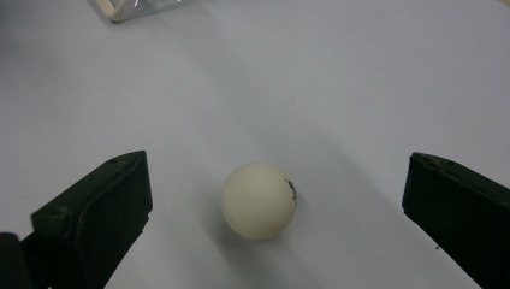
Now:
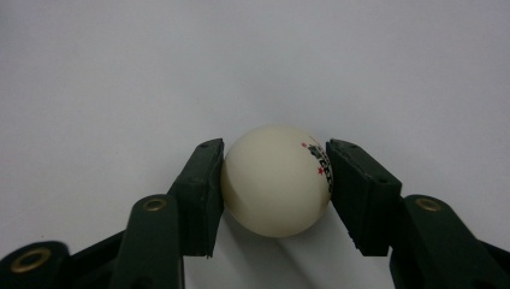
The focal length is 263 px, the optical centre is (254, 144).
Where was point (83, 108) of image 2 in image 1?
[123, 143]
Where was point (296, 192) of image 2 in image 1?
[277, 206]
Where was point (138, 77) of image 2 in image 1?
[165, 120]
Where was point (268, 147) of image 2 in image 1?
[260, 177]
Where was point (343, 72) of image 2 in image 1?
[316, 121]
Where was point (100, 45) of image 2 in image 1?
[135, 94]
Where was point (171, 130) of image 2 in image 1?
[189, 161]
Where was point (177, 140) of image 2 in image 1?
[193, 168]
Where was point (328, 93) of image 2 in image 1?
[305, 136]
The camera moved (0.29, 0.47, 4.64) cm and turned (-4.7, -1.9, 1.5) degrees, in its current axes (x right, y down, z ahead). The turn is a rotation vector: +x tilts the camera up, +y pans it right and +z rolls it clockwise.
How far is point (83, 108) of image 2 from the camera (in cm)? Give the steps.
In image 1: (123, 143)
Lens distortion: small
Corrected for the turn = (123, 143) rotated by (4.7, 1.9, -1.5) degrees = (133, 125)
Shift in x = 133 - 83 = 50 px
Pixels from centre = 133 - 254 = -121 px
Depth = (focal length * move right - pixels from centre * move ahead) / shift = (263 * 0.29 - (-121) * 4.64) / 50 = (76.27 - (-561.44)) / 50 = 637.71 / 50 = 12.8 cm
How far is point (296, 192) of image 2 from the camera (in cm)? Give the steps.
In image 1: (277, 206)
Lens distortion: small
Corrected for the turn = (277, 206) rotated by (4.7, 1.9, -1.5) degrees = (287, 183)
Shift in x = 287 - 296 = -9 px, too small to triangulate
Depth by eye ≈ 6.7 cm
